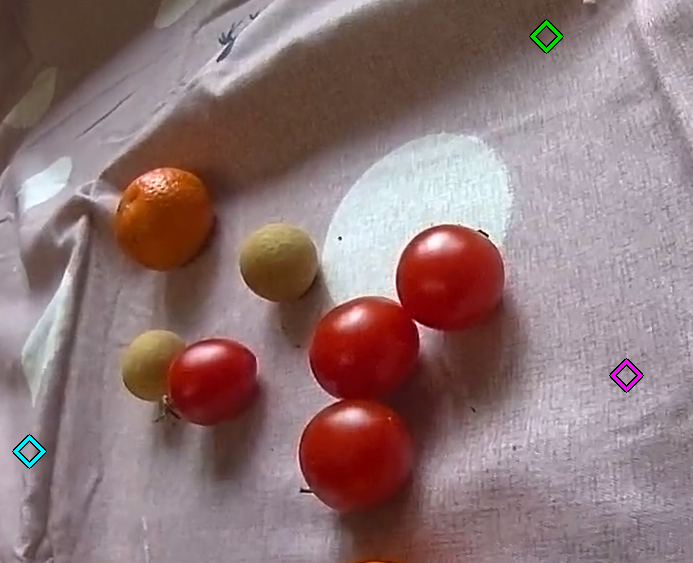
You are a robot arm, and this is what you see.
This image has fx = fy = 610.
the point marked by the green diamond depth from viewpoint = 18.5 cm
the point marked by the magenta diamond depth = 12.7 cm
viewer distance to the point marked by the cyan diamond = 21.7 cm
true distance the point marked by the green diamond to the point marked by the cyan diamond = 24.6 cm
